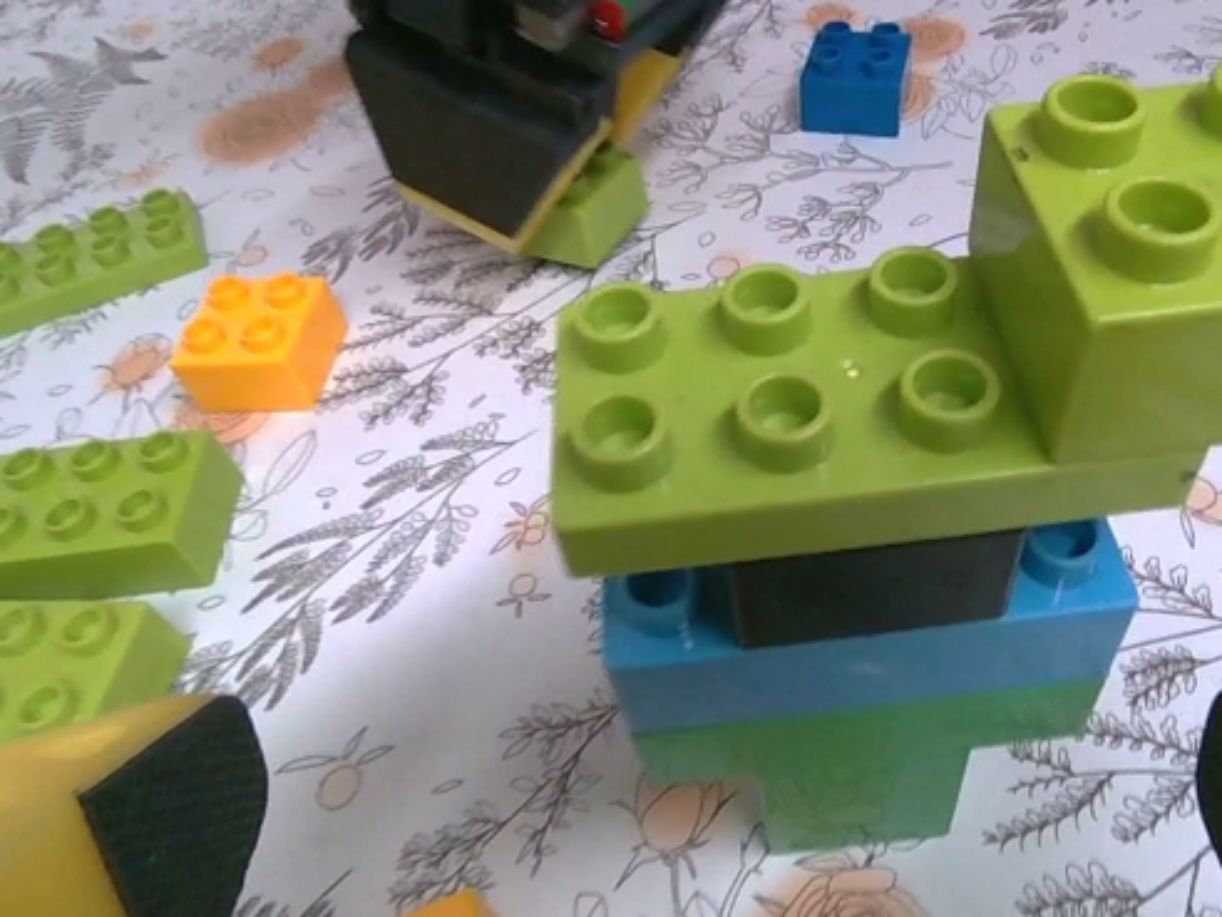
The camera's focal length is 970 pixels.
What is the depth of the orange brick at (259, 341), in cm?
26.3
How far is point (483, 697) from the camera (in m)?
0.19
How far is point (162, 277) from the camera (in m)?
0.29
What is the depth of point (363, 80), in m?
0.23
